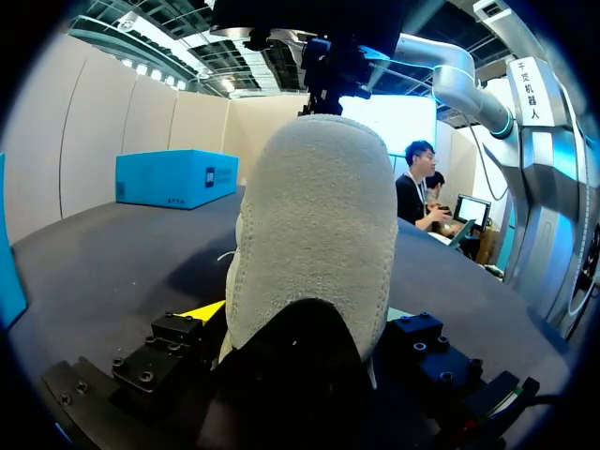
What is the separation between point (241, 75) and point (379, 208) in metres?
6.106

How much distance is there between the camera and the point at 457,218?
1952 millimetres

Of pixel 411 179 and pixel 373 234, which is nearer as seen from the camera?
pixel 373 234

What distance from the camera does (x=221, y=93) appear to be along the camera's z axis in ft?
14.584

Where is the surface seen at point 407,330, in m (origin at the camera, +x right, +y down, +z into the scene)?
(0.047, 0.043, 0.068)

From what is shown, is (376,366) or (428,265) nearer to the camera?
(376,366)

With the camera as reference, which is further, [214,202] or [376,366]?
[214,202]

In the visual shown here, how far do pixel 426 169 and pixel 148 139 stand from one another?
2.714 meters

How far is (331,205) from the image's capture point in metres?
0.069

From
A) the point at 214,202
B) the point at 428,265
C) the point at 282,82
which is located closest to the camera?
the point at 428,265

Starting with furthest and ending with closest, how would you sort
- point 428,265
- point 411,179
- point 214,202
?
point 411,179
point 214,202
point 428,265

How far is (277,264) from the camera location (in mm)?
69

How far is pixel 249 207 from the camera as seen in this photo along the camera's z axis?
0.075 metres

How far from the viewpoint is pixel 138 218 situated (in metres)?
0.304

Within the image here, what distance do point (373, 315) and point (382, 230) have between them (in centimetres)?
3.3

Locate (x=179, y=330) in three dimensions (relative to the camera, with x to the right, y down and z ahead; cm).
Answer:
(-4.9, 4.1, 6.3)

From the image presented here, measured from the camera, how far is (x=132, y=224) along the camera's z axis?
0.894 ft

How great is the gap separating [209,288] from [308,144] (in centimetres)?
15.1

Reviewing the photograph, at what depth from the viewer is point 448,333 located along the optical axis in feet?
0.401

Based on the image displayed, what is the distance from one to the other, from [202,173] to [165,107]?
2251 millimetres

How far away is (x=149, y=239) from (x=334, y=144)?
28.5 centimetres

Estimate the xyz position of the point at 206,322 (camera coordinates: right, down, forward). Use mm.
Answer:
(-43, 44, 79)

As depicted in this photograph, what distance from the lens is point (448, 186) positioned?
6.376 ft
